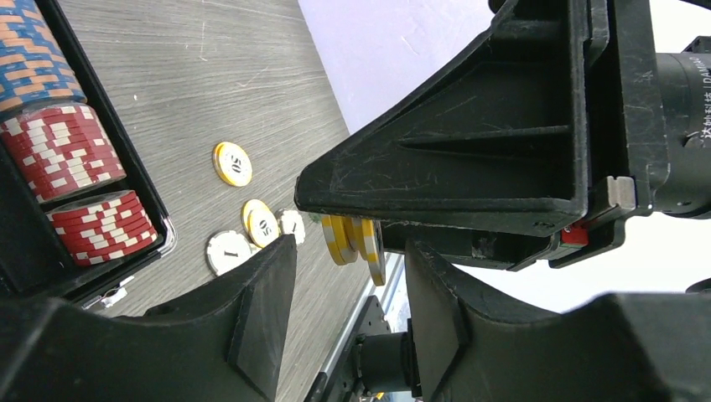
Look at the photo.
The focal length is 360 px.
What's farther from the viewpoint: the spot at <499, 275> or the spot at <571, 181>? spot at <499, 275>
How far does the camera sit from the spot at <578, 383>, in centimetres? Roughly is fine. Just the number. 4
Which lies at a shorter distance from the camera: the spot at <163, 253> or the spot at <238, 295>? spot at <238, 295>
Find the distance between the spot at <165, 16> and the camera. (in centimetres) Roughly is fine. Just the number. 30
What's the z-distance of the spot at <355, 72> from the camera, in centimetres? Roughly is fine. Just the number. 59
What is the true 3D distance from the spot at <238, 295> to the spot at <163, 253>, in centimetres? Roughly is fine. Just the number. 15
